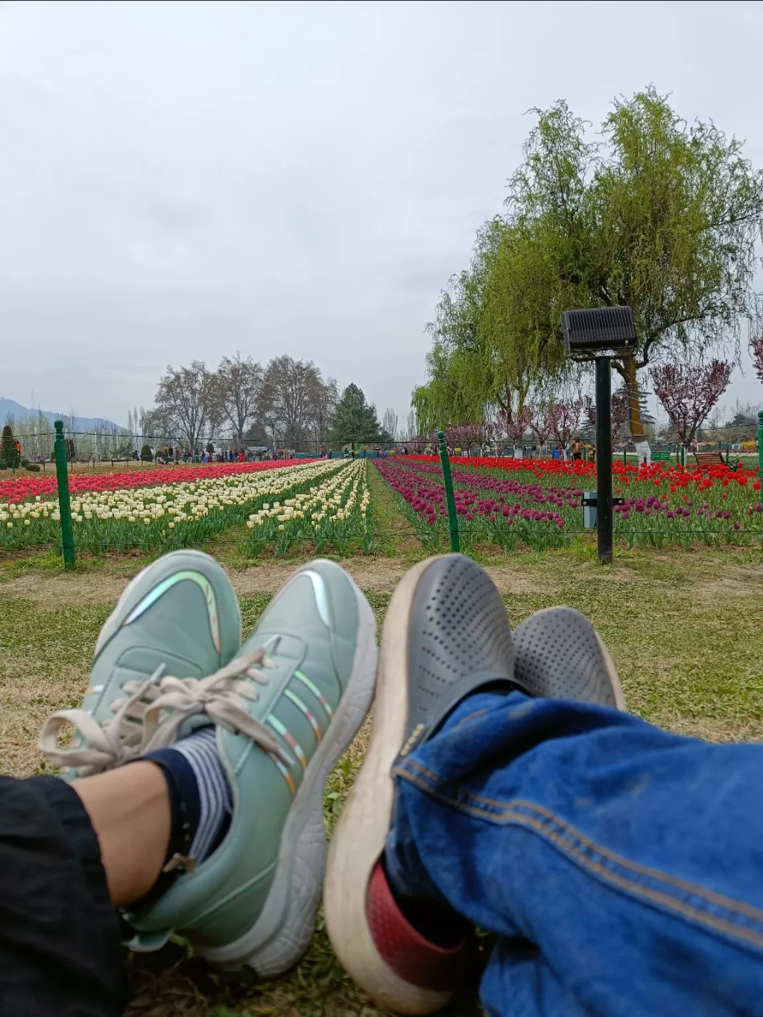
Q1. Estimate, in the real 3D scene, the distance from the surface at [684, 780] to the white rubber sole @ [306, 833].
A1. About 9.3 inches, straight-line.

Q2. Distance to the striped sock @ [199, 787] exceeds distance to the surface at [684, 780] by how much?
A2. Roughly 4.1 inches.

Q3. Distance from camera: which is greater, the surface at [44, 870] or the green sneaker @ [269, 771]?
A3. It's the green sneaker @ [269, 771].

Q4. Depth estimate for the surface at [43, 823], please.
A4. Depth: 13.9 inches.

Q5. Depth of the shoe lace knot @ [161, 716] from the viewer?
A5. Roughly 19.1 inches.

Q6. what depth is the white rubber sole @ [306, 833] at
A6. Its depth is about 18.2 inches.

